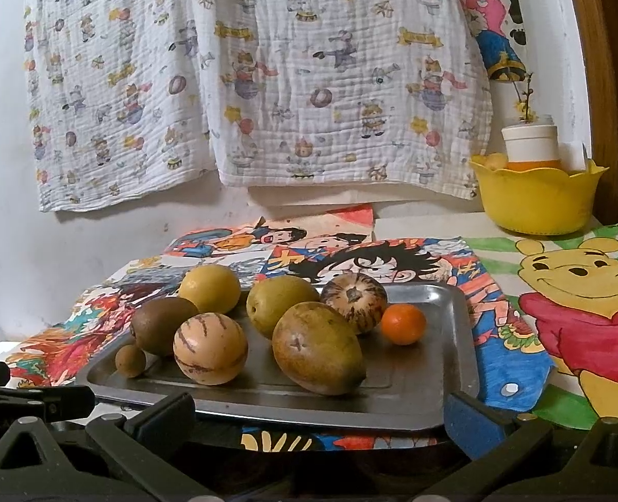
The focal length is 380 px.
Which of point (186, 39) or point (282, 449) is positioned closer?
point (282, 449)

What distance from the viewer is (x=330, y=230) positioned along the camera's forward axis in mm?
642

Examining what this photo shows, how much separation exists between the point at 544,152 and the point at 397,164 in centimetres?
24.2

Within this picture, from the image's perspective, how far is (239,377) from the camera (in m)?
0.270

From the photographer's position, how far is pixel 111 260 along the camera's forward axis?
82.0 cm

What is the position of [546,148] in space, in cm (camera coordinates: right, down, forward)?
(31.4, -14.8, 43.6)

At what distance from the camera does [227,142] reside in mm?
612

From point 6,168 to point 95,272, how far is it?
17.02 inches

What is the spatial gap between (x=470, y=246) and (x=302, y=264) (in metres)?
0.220

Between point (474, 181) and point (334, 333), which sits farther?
point (474, 181)

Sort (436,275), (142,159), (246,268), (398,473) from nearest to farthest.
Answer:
(398,473) < (436,275) < (246,268) < (142,159)

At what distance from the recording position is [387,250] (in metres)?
0.491

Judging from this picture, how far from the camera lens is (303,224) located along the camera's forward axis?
2.231 feet

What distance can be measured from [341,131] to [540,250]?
14.23 inches

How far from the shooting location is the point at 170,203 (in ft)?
2.450

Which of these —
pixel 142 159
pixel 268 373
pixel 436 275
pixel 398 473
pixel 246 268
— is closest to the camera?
pixel 398 473

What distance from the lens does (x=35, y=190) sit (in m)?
0.807

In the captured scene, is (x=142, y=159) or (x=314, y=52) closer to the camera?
(x=314, y=52)

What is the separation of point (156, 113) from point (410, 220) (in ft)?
1.675

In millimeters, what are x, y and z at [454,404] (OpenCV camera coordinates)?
(47, 48, 111)

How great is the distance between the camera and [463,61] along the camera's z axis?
1.710ft

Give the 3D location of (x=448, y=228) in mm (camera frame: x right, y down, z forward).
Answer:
(212, -38, 562)

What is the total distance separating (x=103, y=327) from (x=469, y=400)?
0.424 metres
